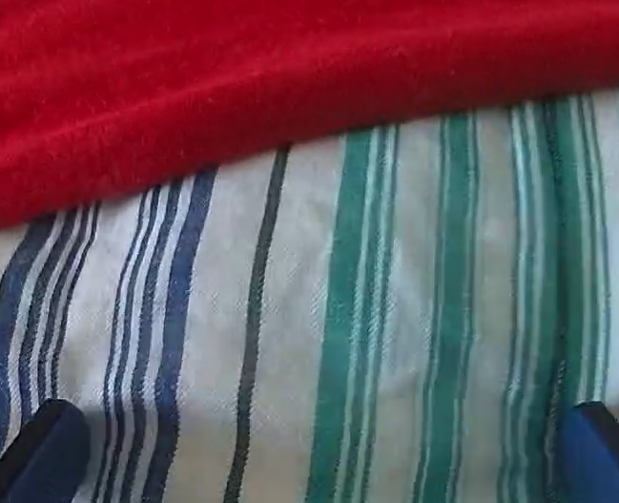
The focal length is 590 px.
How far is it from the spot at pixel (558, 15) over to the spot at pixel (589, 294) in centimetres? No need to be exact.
Approx. 7 cm.
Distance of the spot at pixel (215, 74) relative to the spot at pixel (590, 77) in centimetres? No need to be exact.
Approx. 9 cm.
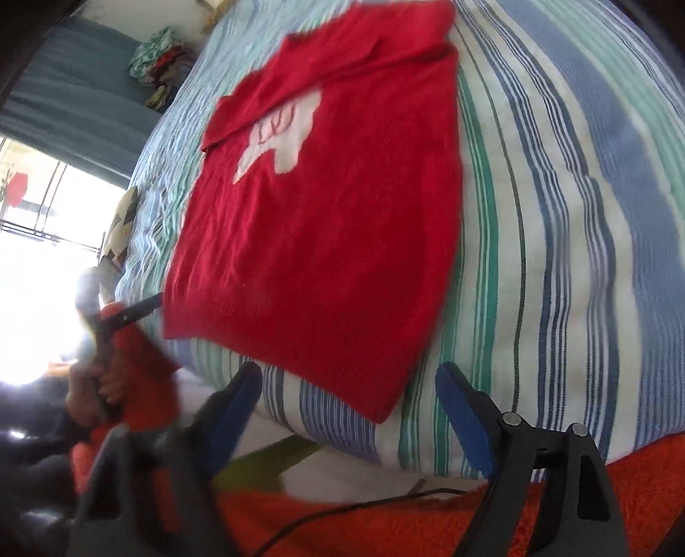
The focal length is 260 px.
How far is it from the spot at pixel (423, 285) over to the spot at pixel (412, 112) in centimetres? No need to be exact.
Approx. 12 cm.
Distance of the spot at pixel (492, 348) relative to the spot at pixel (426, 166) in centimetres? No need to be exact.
Approx. 10 cm.
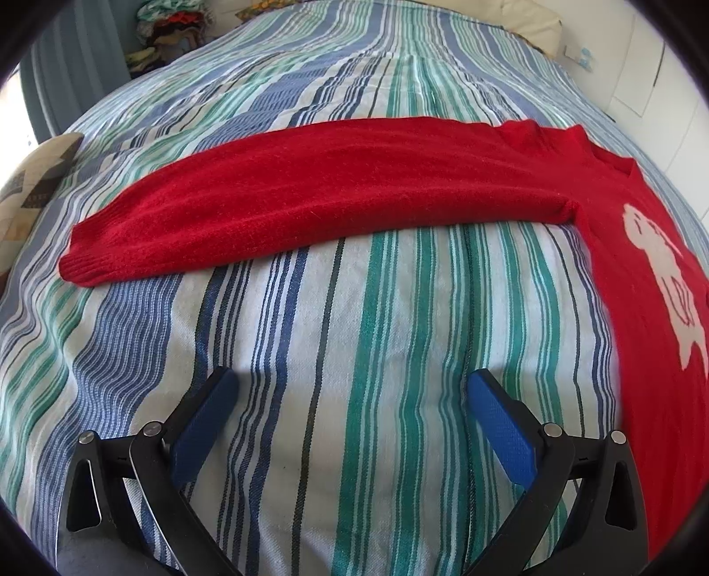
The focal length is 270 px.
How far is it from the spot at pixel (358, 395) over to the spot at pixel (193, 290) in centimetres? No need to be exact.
Approx. 8 cm.
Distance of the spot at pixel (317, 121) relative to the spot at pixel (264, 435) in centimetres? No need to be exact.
Approx. 20 cm.
